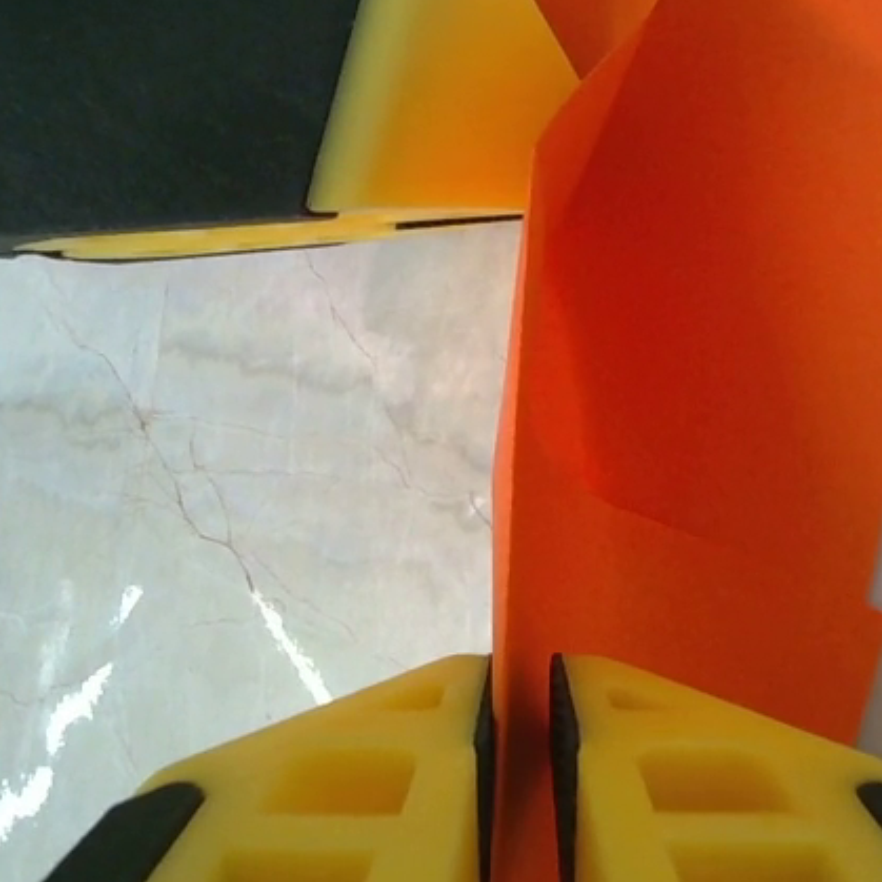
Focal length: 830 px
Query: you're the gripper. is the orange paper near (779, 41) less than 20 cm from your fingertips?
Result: yes
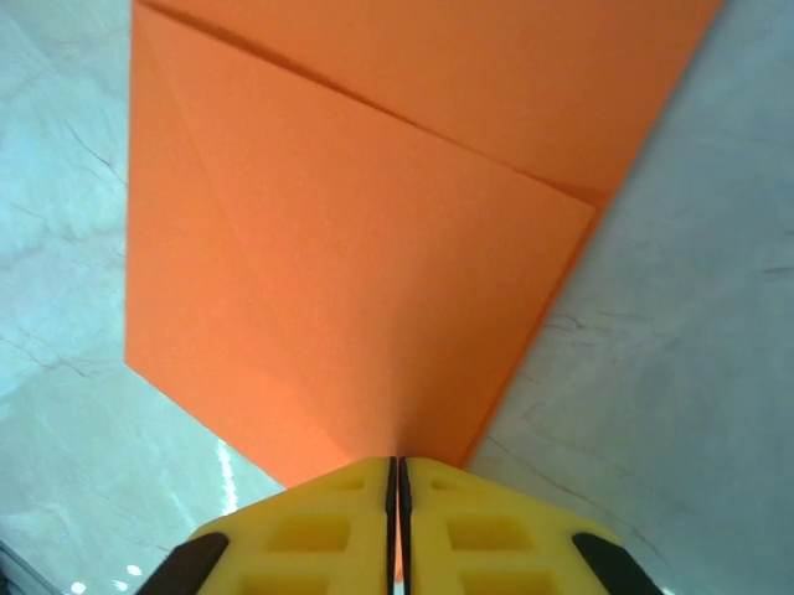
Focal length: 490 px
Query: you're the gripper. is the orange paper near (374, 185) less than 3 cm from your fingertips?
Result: no
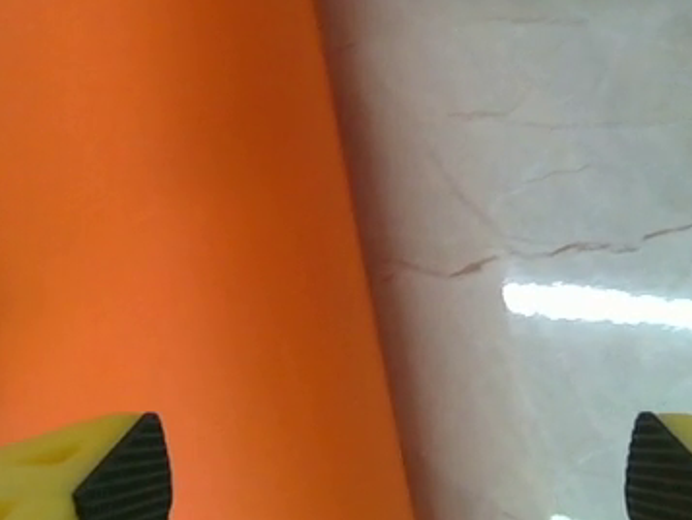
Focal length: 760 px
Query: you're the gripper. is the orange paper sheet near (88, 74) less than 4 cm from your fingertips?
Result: no
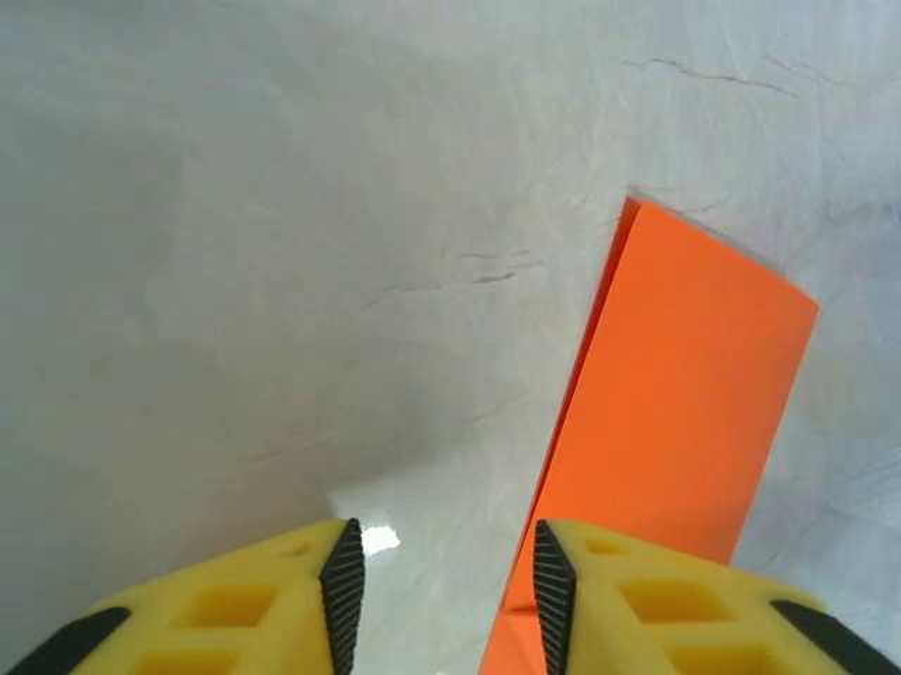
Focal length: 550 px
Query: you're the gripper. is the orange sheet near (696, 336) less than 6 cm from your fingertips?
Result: no
